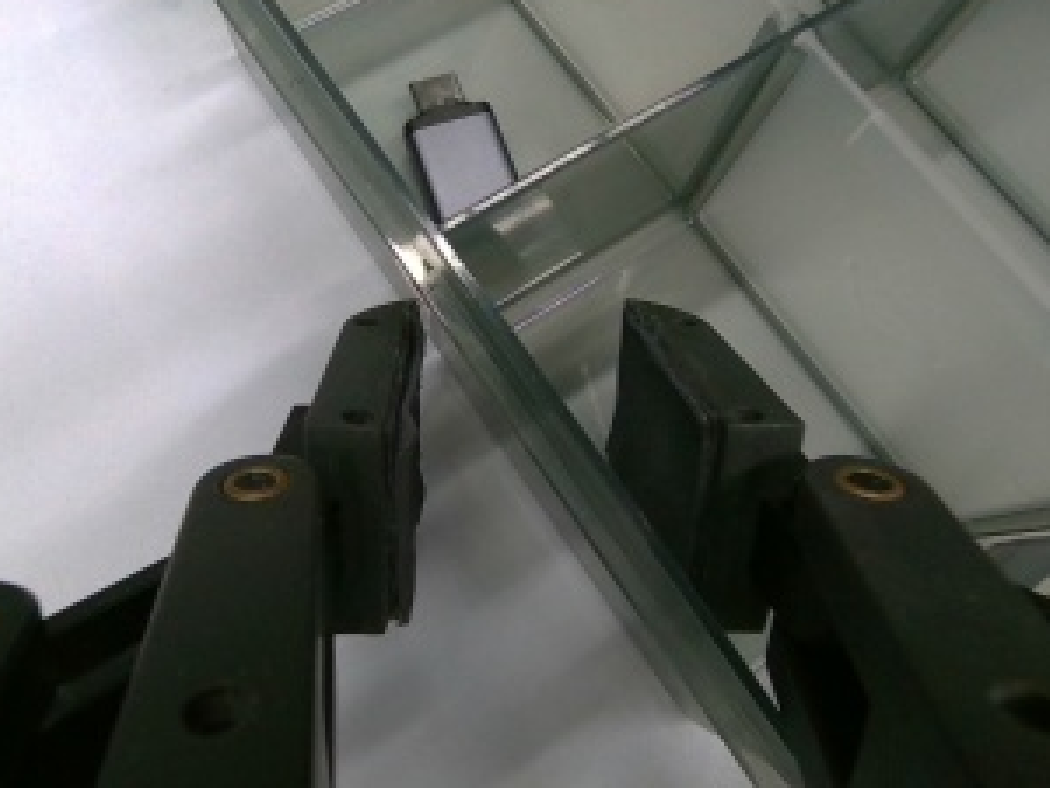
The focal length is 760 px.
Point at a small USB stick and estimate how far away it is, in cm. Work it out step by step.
Position in the image: (453, 134)
Endpoints: (413, 157), (498, 127)
Size in the image = √((498 − 413)² + (157 − 127)²) = 90 px
True size ≈ 1.4 cm
Depth = focal length × true size / size in the image = 760 × 1.4 / 90 = 11.8 cm
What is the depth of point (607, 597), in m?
0.10
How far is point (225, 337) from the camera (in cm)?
11.4
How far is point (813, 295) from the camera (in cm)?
10.6
